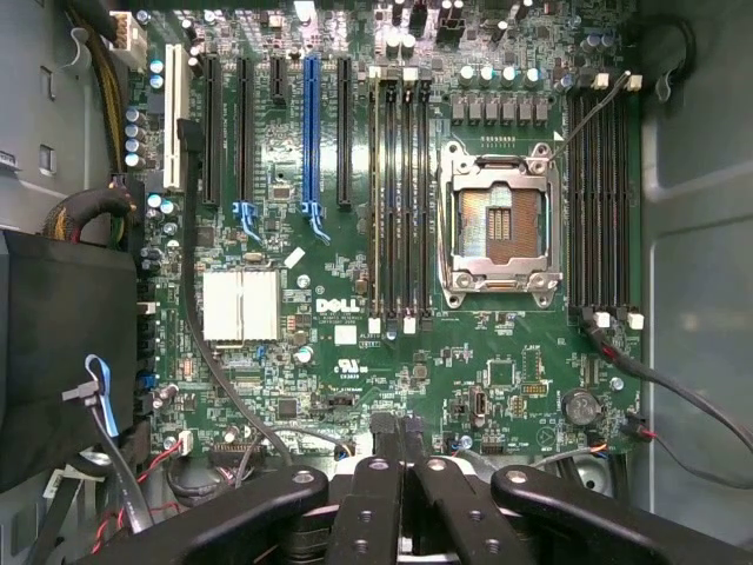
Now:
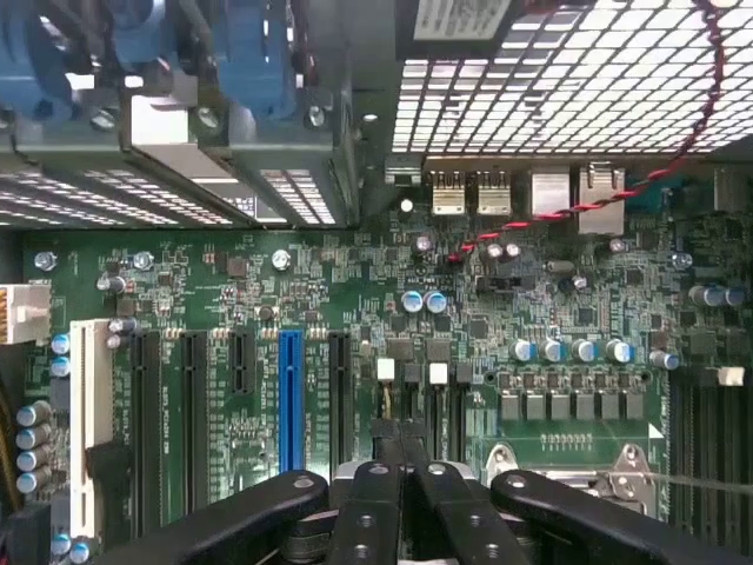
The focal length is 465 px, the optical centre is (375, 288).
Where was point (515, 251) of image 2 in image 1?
[461, 4]
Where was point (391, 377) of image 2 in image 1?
[379, 77]
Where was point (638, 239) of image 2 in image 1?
[545, 8]
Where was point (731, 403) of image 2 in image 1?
[608, 112]
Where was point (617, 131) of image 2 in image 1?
out of view
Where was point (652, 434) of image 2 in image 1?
[556, 138]
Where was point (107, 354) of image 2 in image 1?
[188, 72]
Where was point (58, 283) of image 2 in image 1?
[151, 33]
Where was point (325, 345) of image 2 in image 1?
[334, 74]
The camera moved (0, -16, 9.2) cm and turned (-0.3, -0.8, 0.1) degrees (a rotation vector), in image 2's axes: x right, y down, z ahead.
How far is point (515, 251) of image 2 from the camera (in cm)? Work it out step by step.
Same point in image 1: (461, 4)
Lens distortion: small
Corrected for the turn = (461, 4) rotated by (0.3, 0.8, -0.1) degrees = (468, 0)
Parallax in y = 0 - 251 = -251 px
Pixels from centre = 0 - 288 = -288 px
Depth = (focal length * move down - pixels from centre * move ahead) / parallax = (465 * (-16) - (-288) * 9.2) / (-251) = (-7440 - (-2649.6)) / (-251) = -4790.4 / (-251) = 19.1 cm
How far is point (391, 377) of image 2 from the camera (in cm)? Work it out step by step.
Same point in image 1: (379, 77)
Lens distortion: small
Corrected for the turn = (379, 77) rotated by (0.3, 0.8, -0.1) degrees = (385, 74)
Parallax in y = 74 - 377 = -303 px
Pixels from centre = 74 - 288 = -214 px
Depth = (focal length * move down - pixels from centre * move ahead) / parallax = (465 * (-16) - (-214) * 9.2) / (-303) = (-7440 - (-1968.8)) / (-303) = -5471.2 / (-303) = 18.1 cm
